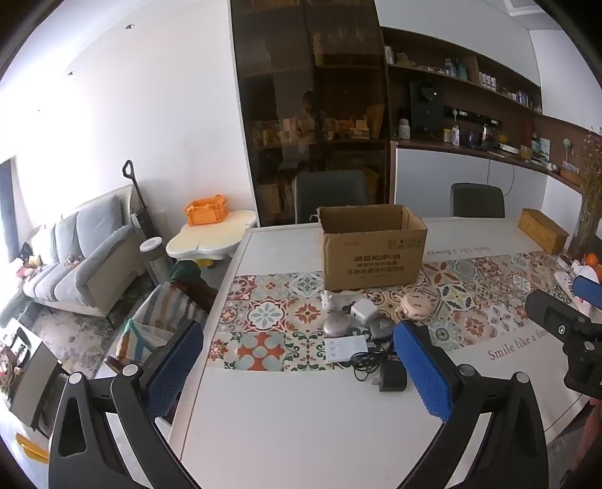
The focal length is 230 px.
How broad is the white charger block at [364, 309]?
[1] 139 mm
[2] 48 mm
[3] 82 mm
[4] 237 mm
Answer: [2] 48 mm
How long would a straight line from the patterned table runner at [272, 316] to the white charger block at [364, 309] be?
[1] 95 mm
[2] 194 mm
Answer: [2] 194 mm
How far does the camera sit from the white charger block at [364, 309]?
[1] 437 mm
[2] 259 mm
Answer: [1] 437 mm
